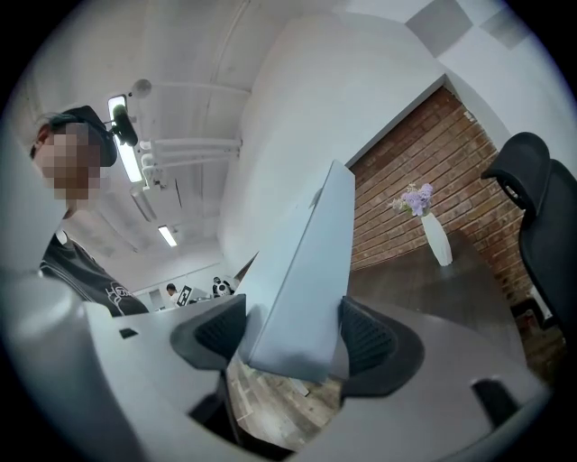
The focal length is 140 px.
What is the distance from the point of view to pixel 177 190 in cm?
193.0

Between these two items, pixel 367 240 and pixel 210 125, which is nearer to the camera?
pixel 367 240

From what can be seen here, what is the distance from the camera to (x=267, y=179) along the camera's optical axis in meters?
1.423

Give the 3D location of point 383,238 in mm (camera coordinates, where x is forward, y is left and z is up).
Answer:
(811, -620, -56)

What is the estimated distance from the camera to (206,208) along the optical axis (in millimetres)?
2996

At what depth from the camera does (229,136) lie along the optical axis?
1759mm

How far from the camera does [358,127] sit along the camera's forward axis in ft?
2.062

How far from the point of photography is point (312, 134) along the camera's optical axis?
871mm

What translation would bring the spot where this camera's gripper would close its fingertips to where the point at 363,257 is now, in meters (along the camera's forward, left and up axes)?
(0.843, -0.557, -0.153)

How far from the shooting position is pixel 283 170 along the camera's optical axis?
1.203 m

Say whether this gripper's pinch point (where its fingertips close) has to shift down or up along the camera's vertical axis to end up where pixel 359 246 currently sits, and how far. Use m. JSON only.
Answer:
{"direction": "down", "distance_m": 0.071}

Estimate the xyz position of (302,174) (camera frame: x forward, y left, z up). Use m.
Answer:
(1.048, -0.092, 0.449)

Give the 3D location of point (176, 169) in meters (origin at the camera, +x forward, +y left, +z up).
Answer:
(1.739, 1.888, 1.007)

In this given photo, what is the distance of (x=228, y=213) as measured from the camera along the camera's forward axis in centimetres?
278.8

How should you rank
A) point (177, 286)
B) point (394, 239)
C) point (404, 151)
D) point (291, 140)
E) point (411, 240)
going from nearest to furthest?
1. point (404, 151)
2. point (411, 240)
3. point (394, 239)
4. point (291, 140)
5. point (177, 286)

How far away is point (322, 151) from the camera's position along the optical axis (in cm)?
85.6

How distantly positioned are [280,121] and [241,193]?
1.271 metres

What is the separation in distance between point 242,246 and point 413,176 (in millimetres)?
2665

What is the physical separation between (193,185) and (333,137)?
2608mm

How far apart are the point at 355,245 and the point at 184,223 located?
12.559ft

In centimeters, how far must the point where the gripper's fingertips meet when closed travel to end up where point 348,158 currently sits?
87.5

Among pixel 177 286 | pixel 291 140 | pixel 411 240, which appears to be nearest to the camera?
pixel 411 240

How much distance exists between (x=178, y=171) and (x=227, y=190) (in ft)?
3.140

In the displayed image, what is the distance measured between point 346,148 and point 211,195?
2899 mm

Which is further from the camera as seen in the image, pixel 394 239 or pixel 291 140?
pixel 291 140

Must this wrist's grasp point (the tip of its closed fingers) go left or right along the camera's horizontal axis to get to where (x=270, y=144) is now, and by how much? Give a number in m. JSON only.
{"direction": "left", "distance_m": 0.208}
